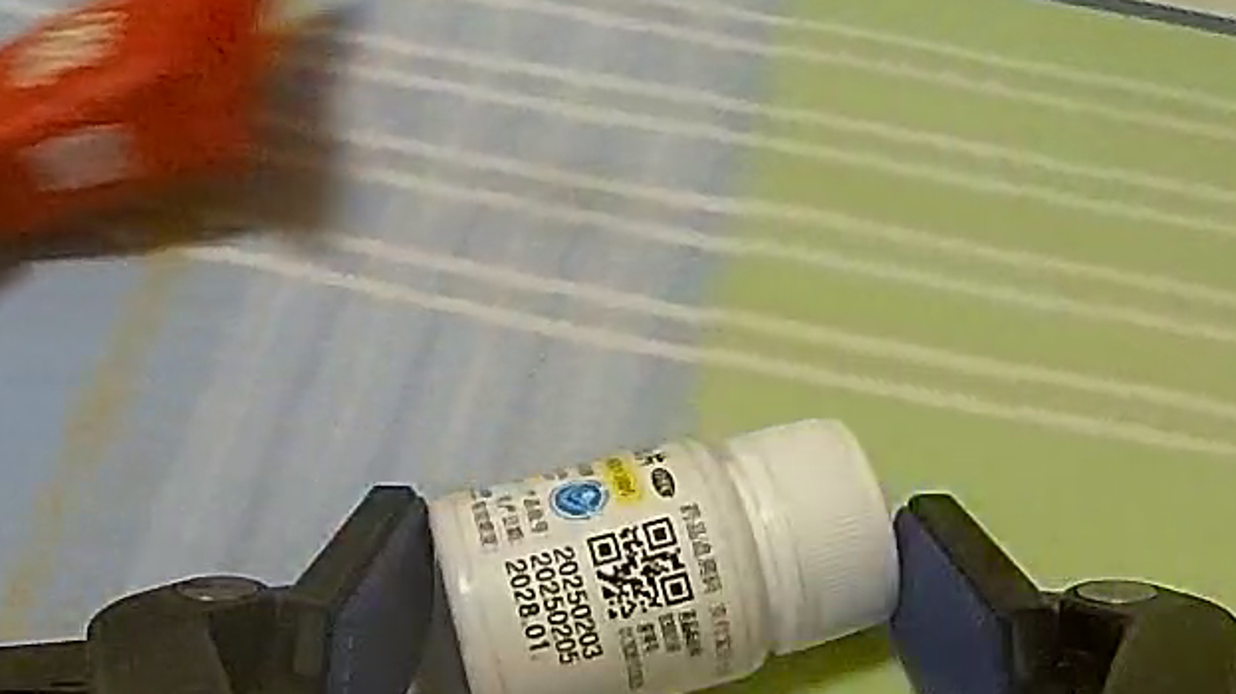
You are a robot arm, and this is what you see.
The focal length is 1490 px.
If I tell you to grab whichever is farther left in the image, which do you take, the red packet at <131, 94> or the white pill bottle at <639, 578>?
the red packet

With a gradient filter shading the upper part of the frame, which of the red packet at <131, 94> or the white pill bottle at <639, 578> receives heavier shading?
the red packet

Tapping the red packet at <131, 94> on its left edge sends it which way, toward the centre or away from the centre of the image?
toward the centre

